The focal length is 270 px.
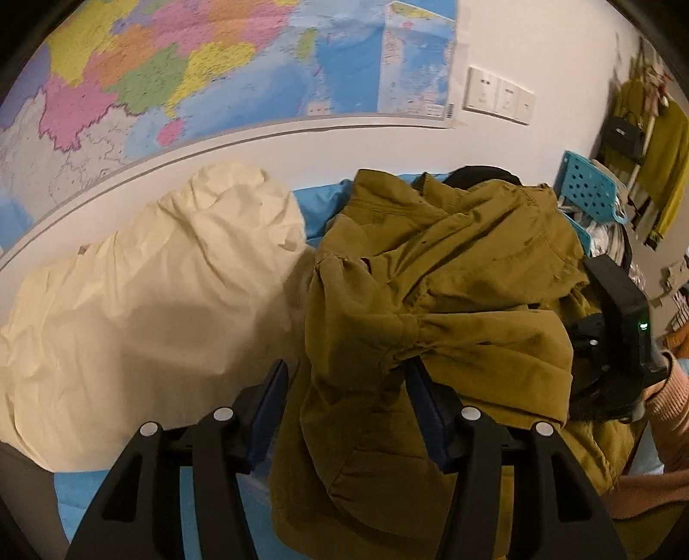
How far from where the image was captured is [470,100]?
0.34 metres

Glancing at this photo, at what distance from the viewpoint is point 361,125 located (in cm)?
32.5

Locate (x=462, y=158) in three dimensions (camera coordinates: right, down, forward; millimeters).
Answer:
(238, -283, 441)

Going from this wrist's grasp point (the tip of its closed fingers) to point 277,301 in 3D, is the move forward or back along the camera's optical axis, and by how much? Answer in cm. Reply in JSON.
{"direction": "forward", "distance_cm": 4.4}

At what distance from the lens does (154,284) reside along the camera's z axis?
0.17m

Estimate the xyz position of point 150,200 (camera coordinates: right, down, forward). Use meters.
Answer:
(-0.258, -0.131, 0.266)

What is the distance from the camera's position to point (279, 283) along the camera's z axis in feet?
0.59

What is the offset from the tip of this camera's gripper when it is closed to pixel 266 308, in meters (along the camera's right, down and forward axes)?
(-0.050, -0.029, 0.038)

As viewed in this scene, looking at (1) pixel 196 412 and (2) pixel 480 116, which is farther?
(2) pixel 480 116

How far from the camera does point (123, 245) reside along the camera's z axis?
0.649 feet

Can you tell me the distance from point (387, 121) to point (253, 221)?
0.979ft

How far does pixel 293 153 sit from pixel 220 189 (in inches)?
5.81

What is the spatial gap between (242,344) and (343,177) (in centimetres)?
32.0

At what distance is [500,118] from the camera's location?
0.39 m

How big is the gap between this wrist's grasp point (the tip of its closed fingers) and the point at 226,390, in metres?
0.08

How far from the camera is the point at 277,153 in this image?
311 mm

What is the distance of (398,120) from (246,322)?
0.37m

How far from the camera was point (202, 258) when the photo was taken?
0.17m

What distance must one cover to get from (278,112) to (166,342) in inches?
11.49

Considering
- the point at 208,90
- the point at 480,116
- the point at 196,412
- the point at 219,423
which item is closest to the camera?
the point at 219,423

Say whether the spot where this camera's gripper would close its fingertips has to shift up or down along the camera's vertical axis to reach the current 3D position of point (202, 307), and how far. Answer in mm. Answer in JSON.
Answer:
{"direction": "up", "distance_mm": 29}

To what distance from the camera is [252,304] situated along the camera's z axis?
6.44 inches

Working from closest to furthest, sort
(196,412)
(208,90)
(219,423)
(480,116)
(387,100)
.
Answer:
1. (219,423)
2. (196,412)
3. (208,90)
4. (387,100)
5. (480,116)

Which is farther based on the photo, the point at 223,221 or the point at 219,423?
the point at 223,221

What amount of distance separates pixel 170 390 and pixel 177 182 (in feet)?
0.88

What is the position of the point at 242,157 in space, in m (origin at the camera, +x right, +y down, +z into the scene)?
(-0.132, -0.185, 0.293)

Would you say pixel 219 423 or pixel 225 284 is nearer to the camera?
pixel 219 423
